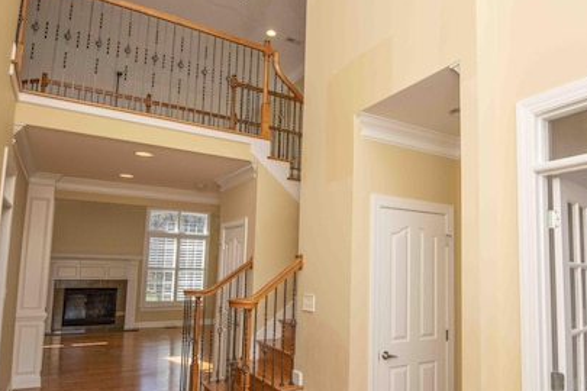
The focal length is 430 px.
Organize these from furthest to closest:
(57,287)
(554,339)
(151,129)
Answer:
(57,287) > (151,129) > (554,339)

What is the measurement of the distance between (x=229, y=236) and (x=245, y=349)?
2568 millimetres

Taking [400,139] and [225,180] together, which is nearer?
[400,139]

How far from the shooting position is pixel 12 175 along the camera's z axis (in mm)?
4181

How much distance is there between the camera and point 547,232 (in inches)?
76.7

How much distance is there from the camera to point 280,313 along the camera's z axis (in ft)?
16.0

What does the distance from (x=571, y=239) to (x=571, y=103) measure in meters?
0.76

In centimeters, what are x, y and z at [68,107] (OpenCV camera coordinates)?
(-194, -76, 418)

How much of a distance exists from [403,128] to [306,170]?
0.94 m

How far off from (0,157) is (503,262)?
328cm

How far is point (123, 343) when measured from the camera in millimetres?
8955

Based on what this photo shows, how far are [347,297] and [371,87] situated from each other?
153 cm

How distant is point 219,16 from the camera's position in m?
6.86

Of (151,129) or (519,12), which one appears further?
(151,129)

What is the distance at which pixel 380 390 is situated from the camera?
3082 mm

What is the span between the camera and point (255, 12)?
6.63m

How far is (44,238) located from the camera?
6.22 metres

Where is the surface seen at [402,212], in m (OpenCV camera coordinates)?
(0.89, 0.14, 3.36)

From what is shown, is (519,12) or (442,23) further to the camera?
(442,23)

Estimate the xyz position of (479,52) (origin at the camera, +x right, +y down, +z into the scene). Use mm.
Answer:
(989, -756, 2204)

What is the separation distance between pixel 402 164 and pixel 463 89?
1.19 meters

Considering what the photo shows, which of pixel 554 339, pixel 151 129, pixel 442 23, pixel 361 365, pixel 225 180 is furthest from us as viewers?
pixel 225 180

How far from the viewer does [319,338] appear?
11.1 feet
